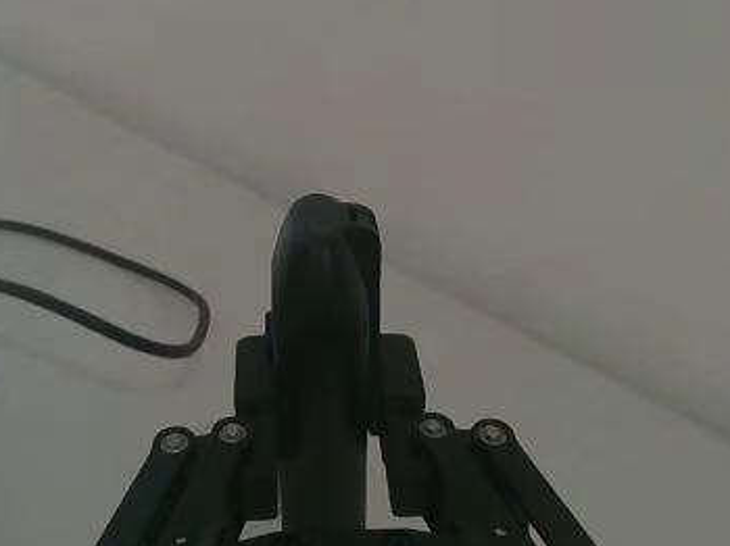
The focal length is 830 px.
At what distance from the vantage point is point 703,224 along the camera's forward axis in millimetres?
403

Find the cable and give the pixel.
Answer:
(21, 226)

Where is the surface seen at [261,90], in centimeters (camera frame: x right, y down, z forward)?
(-6.6, -11.7, 51.7)

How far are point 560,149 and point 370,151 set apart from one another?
11.4 centimetres

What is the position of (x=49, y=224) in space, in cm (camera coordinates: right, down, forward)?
(-17.4, -2.7, 43.9)

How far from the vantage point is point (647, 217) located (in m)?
0.416

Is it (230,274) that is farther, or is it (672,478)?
(230,274)

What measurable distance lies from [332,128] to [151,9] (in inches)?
6.54

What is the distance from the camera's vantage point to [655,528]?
0.354 m

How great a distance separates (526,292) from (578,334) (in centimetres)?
3.4

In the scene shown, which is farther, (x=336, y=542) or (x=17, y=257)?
(x=17, y=257)

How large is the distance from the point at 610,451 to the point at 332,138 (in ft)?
0.766

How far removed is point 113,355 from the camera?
1.179 ft

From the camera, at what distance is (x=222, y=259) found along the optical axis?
1.478ft

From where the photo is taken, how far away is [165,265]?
1.412 feet

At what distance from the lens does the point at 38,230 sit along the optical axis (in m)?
0.427

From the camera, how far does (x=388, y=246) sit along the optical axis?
0.503m

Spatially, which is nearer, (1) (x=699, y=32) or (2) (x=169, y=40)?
(1) (x=699, y=32)
